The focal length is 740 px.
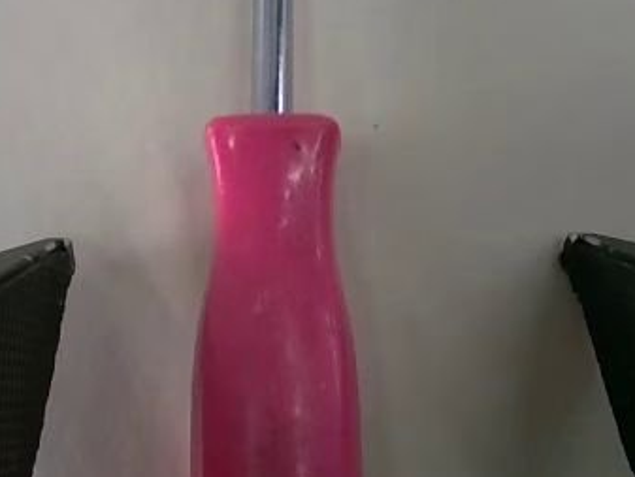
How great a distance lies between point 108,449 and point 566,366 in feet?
0.20

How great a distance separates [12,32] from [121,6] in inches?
0.69

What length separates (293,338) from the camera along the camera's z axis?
0.09m

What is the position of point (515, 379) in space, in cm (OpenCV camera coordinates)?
(2.6, 1.9, 10.1)

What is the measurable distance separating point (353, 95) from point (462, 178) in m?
0.02

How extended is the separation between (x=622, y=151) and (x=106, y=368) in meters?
0.08

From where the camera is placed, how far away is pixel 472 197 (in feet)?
0.35

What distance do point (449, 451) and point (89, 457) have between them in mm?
47

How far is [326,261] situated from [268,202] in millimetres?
10

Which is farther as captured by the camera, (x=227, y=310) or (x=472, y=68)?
(x=472, y=68)

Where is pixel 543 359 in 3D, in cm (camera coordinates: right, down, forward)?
(3.0, 1.6, 10.2)

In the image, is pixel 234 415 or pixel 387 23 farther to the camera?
pixel 387 23

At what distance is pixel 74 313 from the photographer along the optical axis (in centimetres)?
10.0

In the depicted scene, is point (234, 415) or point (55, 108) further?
point (55, 108)

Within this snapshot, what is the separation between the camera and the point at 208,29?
109 millimetres

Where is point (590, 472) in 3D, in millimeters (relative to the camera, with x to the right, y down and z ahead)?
(34, 30, 98)

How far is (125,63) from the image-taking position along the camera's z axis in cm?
10.8

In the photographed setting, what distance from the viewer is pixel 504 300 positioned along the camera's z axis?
10.3 cm

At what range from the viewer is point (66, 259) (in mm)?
98

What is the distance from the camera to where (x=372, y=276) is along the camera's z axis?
0.10 meters

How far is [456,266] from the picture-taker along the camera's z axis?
0.10 metres
